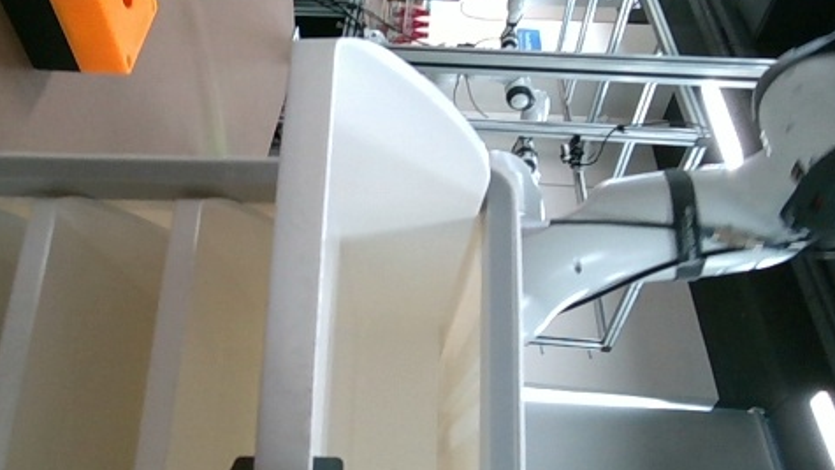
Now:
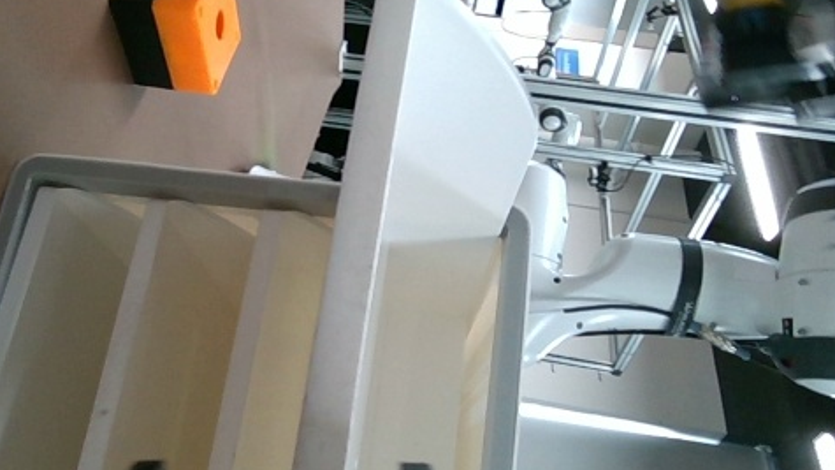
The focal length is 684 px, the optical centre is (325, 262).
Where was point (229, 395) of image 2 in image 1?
[145, 435]
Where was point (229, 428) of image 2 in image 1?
out of view
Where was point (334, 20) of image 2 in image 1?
[283, 4]
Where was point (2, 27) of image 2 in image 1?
out of view
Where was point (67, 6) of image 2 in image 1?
out of view
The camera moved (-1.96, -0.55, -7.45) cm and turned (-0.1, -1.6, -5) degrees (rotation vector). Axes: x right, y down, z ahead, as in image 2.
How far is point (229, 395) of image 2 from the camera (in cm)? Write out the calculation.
Same point in image 1: (145, 435)
Lens distortion: small
With the camera's turn undone = (145, 435) rotated by (0.1, 1.6, 5) degrees = (151, 417)
Shift in x = 151 - 229 = -78 px
Pixels from centre = 151 - 325 = -174 px
Depth = (focal length * move right - pixels from centre * move ahead) / shift = (684 * (-1.96) - (-174) * (-7.45)) / (-78) = (-1340.64 - 1296.3) / (-78) = -2636.94 / (-78) = 33.8 cm
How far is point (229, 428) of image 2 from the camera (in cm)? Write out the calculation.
Same point in image 1: out of view, so can't triangulate
Depth ≈ 33.2 cm
